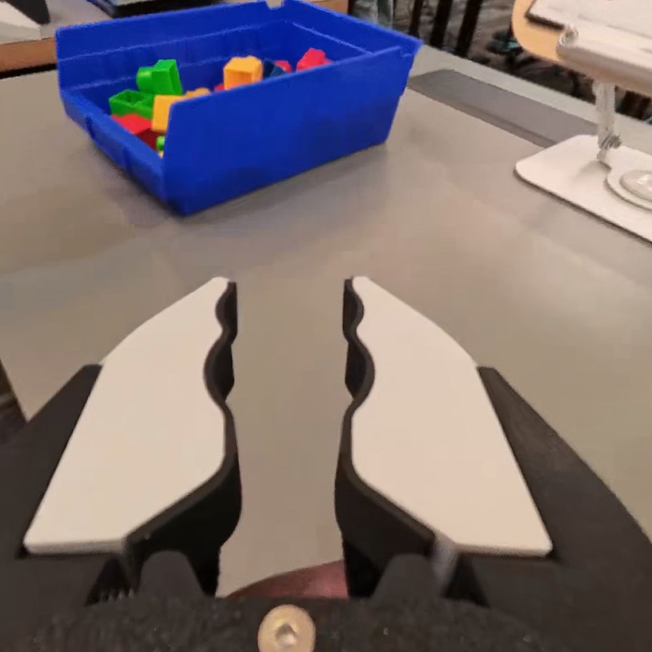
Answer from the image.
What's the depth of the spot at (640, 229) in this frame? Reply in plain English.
Close to 43.4 cm.
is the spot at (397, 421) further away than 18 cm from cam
No
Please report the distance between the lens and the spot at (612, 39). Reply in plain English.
Somewhere near 36.8 cm.
